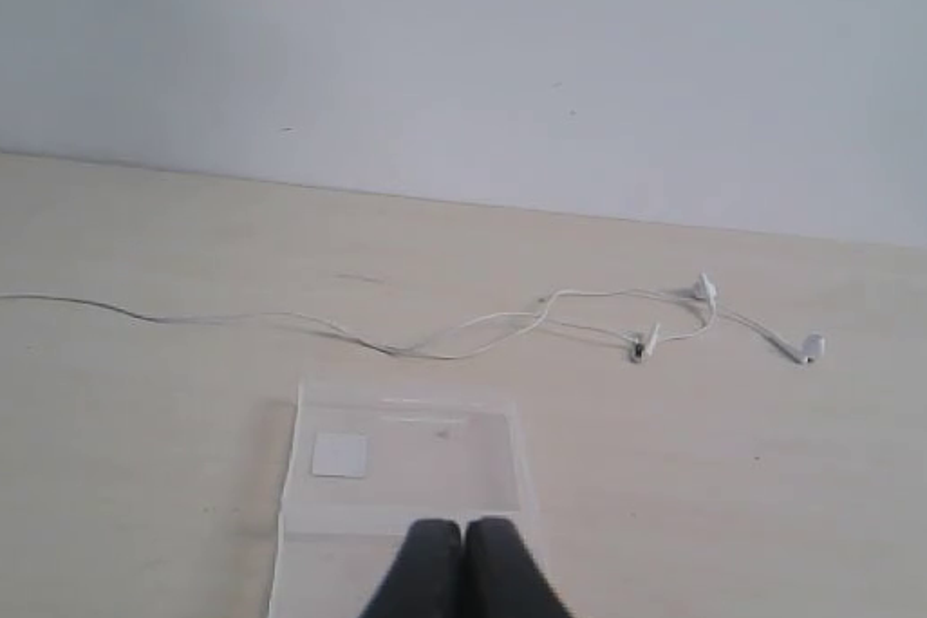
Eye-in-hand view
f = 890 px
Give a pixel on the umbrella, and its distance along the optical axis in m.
Not visible.
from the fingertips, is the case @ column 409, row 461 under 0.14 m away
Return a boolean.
False
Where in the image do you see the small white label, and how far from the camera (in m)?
column 338, row 454, 0.429 m
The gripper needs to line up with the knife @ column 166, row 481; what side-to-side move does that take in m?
Knife not visible.
